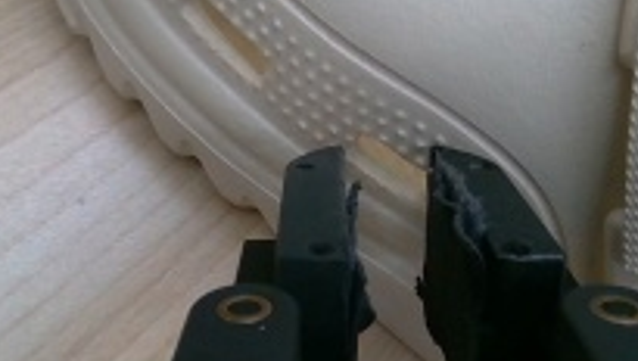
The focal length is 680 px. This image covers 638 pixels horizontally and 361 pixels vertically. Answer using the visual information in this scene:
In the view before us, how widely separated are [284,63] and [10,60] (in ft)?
0.226

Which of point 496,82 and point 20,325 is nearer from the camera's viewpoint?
point 496,82

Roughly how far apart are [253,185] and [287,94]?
0.079ft

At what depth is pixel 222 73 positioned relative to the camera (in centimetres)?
10.5

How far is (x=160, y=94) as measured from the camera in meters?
0.116

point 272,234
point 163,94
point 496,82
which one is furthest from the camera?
point 272,234

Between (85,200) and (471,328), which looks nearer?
(471,328)

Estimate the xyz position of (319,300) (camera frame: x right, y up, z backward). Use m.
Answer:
(0.000, -0.013, -0.073)

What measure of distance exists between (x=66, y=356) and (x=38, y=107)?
0.049 m

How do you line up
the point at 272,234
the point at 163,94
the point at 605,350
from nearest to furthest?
the point at 605,350
the point at 163,94
the point at 272,234

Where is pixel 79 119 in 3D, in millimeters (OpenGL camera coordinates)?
(-48, 12, -136)

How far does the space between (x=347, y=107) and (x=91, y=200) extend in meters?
0.062

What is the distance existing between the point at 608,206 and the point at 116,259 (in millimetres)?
89

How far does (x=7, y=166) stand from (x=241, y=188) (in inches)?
1.77

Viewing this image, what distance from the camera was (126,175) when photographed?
0.446ft

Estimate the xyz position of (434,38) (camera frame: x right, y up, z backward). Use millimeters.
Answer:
(15, 18, -88)

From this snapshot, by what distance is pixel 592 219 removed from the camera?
8.8 cm

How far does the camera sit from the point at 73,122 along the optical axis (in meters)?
0.136

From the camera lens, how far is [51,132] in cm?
13.4

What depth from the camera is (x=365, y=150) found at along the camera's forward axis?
100 mm

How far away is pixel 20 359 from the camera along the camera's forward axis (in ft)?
0.394

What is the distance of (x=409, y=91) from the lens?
0.300 ft

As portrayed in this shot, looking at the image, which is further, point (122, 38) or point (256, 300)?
point (122, 38)
